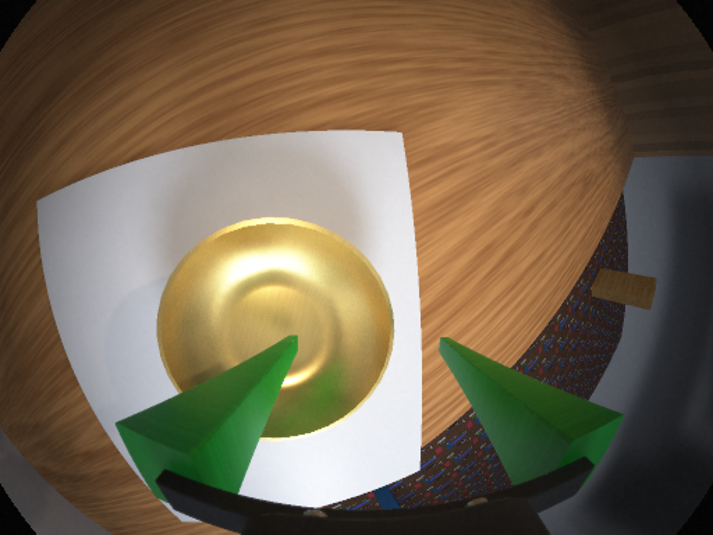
How far are the gripper fingertips from the bowl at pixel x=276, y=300?
A. 12.1 centimetres
B. 3.9 centimetres
C. 6.9 centimetres
D. 21.3 centimetres
C
Let me know if the spot at pixel x=435, y=354 or the spot at pixel x=460, y=411 is nearer to the fingertips.
A. the spot at pixel x=460, y=411
B. the spot at pixel x=435, y=354
B
For a straight-on approach to the spot at pixel x=376, y=429, what lateral and vertical repositioning does the gripper need first?
A. right: 1.1 centimetres, up: 11.5 centimetres
B. right: 1.1 centimetres, down: 11.5 centimetres
B
How far must I push the gripper forward so the fingertips line up with the spot at pixel x=376, y=429?
A. 7.5 centimetres
B. 5.0 centimetres
C. 2.2 centimetres
D. 3.4 centimetres
B
